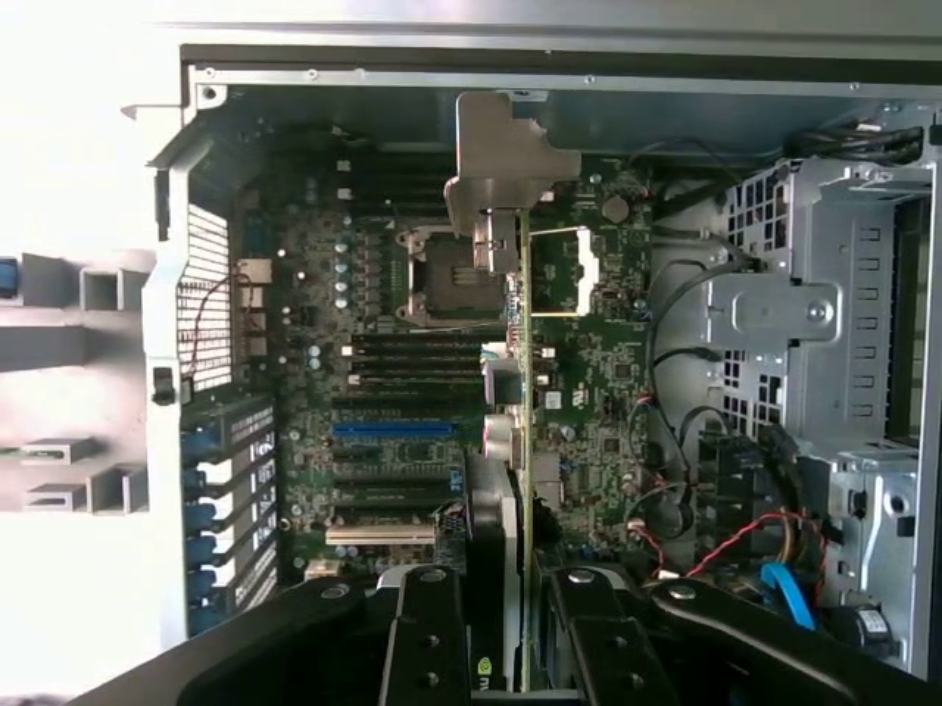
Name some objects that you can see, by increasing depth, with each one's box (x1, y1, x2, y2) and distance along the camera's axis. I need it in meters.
blue cable: [759, 562, 815, 631], 0.320 m
gray plastic block: [79, 269, 147, 312], 0.405 m
gray plastic block: [0, 253, 75, 309], 0.418 m
gray plastic block: [21, 437, 97, 465], 0.423 m
gray plastic block: [24, 484, 87, 512], 0.426 m
gray plastic block: [85, 465, 147, 513], 0.432 m
green motherboard: [241, 144, 651, 577], 0.437 m
gray plastic block: [0, 327, 87, 372], 0.440 m
black cable: [654, 174, 743, 221], 0.451 m
black cable: [654, 347, 723, 368], 0.452 m
black cable: [652, 225, 745, 259], 0.453 m

